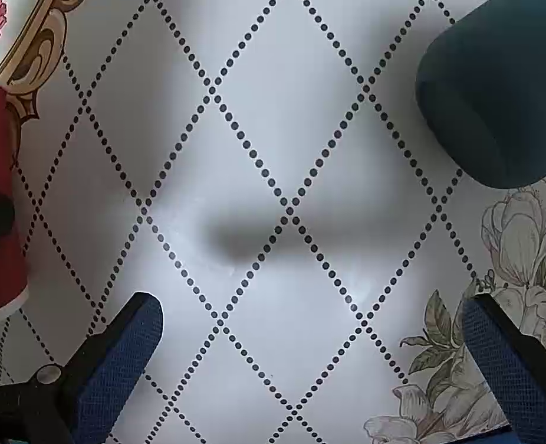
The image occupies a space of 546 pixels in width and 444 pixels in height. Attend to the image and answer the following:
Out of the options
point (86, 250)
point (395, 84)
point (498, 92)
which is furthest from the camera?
point (86, 250)

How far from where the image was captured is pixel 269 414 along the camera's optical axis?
0.581ft

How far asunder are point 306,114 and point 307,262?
2.57 inches

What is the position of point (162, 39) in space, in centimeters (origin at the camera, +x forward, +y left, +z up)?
(15.0, 5.4, 8.4)

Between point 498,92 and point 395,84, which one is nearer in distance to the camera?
point 498,92

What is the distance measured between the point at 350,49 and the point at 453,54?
0.056 metres

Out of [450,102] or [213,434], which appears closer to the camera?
[450,102]

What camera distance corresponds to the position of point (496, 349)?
3.14 inches

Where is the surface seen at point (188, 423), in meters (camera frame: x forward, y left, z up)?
(0.184, 0.051, -0.116)

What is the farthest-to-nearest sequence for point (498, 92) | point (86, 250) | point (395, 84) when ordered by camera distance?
1. point (86, 250)
2. point (395, 84)
3. point (498, 92)

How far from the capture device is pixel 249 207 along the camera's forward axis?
6.31 inches

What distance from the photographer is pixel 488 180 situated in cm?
12.0

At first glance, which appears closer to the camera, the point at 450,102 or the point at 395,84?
the point at 450,102

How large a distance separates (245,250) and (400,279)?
73 millimetres

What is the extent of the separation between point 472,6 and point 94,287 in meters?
0.240

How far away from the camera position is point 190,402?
0.180 metres

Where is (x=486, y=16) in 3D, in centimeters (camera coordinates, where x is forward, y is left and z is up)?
(9.6, -7.3, 7.1)

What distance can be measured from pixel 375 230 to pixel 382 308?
38 millimetres

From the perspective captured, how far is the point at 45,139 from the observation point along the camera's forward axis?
16.3 cm

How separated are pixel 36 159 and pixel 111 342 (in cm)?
13.2

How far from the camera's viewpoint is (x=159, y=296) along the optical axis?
0.560 feet

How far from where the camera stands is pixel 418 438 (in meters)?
0.175

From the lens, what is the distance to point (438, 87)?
0.361 ft
